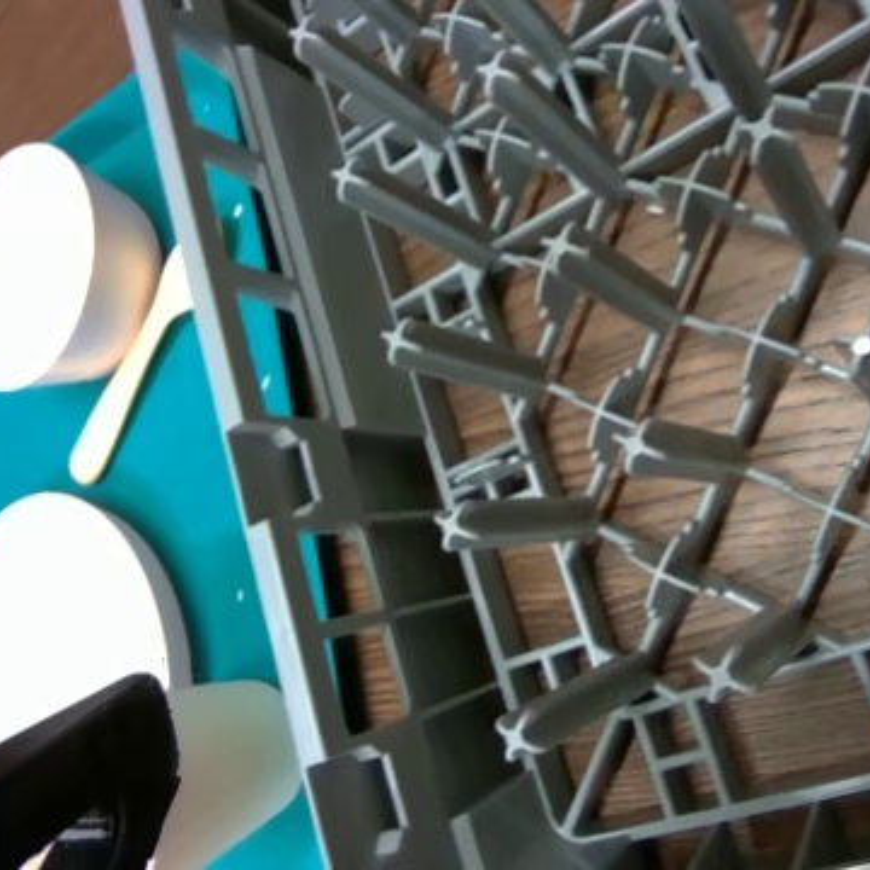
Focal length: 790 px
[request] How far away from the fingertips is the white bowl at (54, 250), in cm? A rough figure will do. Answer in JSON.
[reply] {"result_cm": 37}
